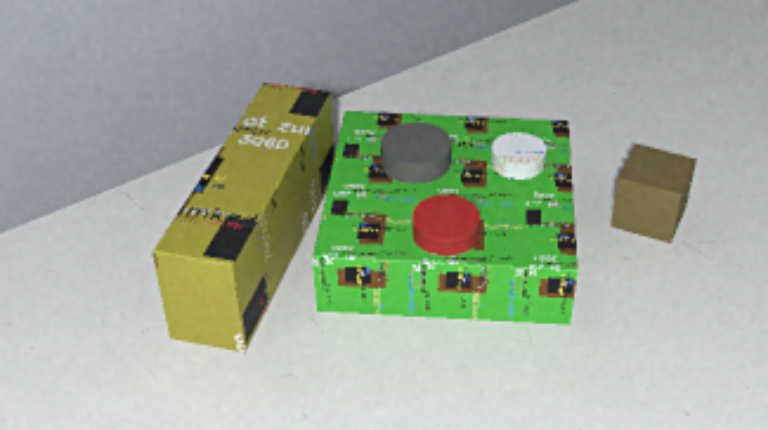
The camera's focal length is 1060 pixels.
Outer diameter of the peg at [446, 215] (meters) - 0.037 m
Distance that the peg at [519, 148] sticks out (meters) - 0.011 m
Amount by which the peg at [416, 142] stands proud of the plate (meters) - 0.014 m
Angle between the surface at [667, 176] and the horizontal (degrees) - 1 degree
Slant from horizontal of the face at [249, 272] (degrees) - 90 degrees
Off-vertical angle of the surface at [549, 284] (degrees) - 0 degrees
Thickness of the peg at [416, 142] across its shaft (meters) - 0.042 m
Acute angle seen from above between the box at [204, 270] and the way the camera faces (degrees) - 16 degrees
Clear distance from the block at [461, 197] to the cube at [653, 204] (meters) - 0.028 m
